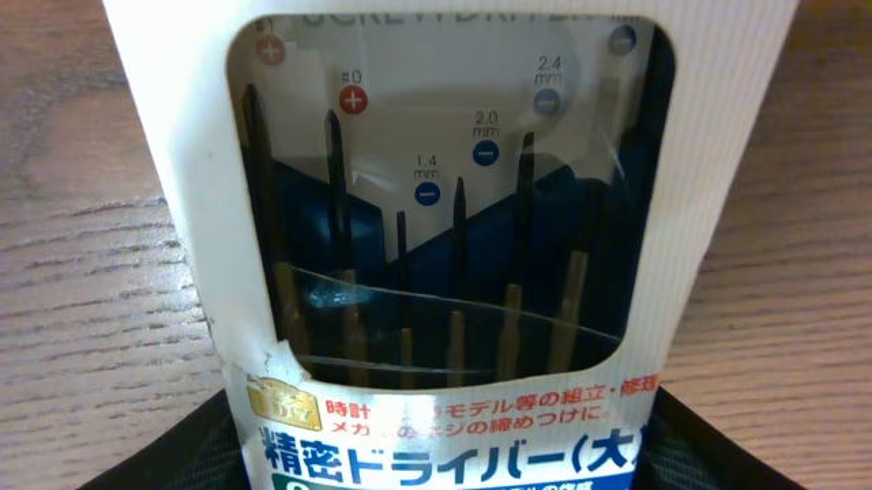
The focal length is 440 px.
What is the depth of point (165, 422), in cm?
10.1
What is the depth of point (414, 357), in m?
0.066
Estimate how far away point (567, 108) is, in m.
0.060
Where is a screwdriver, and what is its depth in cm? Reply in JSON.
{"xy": [510, 334], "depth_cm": 6.6}
